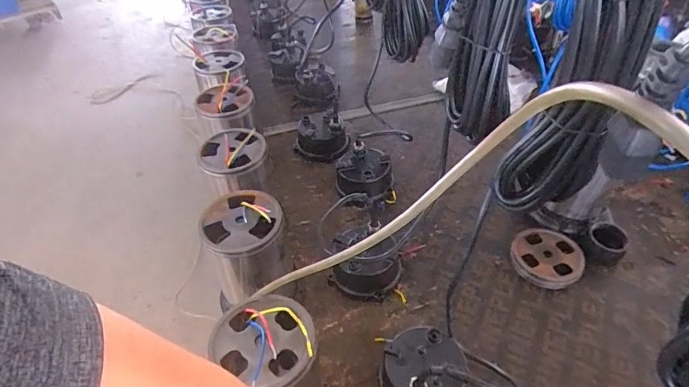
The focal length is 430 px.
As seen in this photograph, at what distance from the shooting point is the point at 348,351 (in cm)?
66.1

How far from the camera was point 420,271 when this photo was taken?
768 millimetres

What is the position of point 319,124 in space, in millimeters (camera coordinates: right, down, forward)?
(-58, -162, 992)

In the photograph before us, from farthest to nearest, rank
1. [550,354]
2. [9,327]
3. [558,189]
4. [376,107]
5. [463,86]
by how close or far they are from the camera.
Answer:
[376,107]
[550,354]
[463,86]
[558,189]
[9,327]

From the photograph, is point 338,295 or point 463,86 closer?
point 463,86

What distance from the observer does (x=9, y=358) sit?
0.184 meters

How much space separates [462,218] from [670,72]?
685 mm

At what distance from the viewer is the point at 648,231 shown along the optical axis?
30.96 inches

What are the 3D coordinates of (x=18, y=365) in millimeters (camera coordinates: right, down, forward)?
(-142, 75, 185)

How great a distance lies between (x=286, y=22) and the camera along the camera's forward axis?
1347mm

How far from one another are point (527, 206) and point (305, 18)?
0.987 meters

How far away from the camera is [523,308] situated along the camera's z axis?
27.53 inches

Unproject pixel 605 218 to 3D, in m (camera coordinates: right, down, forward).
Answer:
(0.470, 0.045, 0.771)

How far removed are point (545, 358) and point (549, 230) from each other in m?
0.246

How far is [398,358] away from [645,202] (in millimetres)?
622

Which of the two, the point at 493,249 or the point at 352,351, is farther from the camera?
the point at 493,249

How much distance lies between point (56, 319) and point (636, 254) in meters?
0.859

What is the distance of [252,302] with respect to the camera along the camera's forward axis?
1.691 ft

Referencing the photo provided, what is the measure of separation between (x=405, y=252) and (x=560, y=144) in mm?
431

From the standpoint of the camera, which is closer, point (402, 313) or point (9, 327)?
point (9, 327)

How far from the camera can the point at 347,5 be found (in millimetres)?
1498

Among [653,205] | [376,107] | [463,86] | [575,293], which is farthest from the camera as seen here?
[376,107]

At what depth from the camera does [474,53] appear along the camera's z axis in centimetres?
44.8
